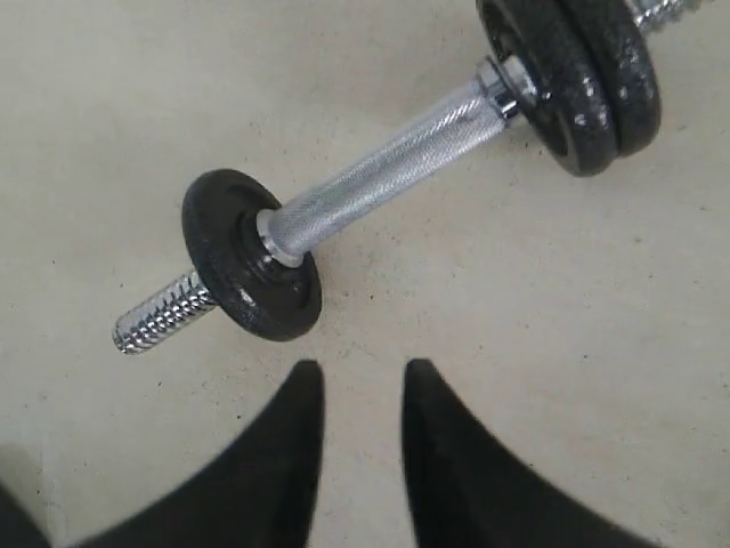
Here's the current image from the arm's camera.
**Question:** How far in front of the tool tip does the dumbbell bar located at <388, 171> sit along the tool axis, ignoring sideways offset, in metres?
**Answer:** 0.118 metres

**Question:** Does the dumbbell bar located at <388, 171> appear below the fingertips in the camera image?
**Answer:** no

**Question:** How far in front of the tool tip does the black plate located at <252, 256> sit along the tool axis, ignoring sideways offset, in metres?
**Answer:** 0.130 metres

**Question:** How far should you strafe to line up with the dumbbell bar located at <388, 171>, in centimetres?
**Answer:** right by 1.2 centimetres

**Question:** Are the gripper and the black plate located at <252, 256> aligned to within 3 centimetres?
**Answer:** no

